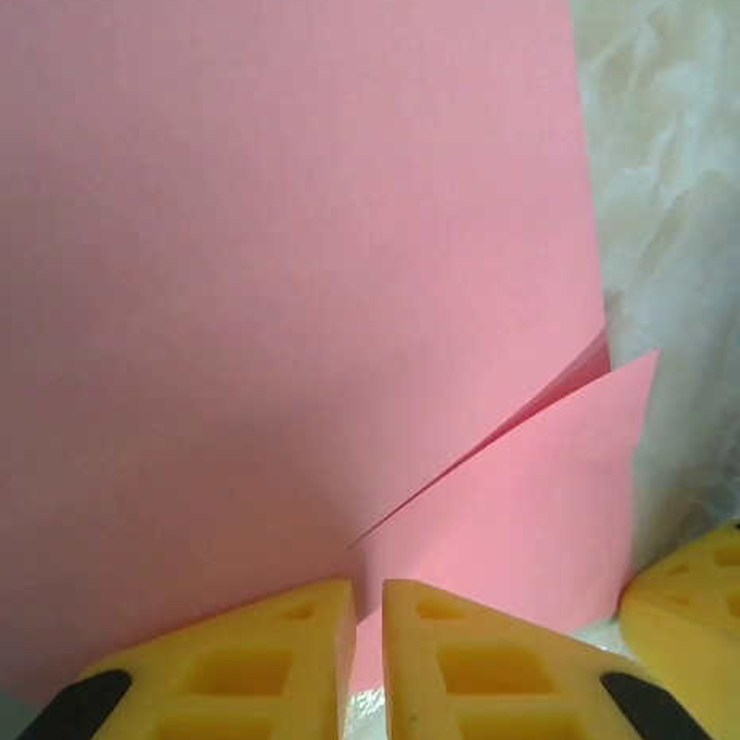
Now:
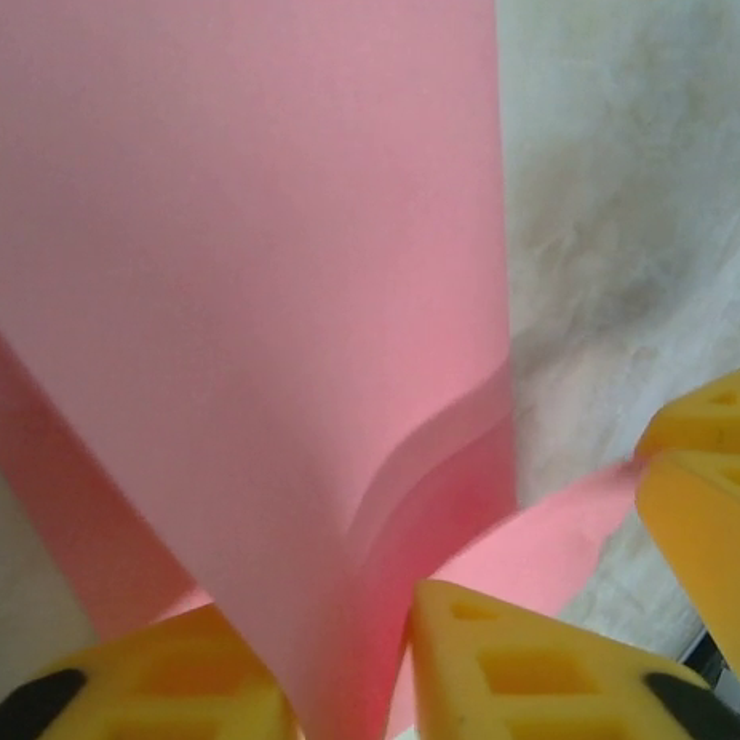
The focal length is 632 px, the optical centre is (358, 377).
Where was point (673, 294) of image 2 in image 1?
out of view
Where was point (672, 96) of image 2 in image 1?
out of view
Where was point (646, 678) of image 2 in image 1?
on the gripper
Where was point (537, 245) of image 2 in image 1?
[594, 57]
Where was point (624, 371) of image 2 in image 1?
out of view
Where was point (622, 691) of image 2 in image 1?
on the gripper
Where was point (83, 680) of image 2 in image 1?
on the gripper
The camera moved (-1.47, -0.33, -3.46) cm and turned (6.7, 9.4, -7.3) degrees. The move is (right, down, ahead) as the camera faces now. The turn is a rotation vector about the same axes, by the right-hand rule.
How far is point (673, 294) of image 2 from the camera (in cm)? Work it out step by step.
In image 1: out of view, so can't triangulate
Depth by eye ≈ 19.5 cm
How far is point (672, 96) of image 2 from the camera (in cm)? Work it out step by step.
In image 1: out of view, so can't triangulate
Depth by eye ≈ 15.4 cm
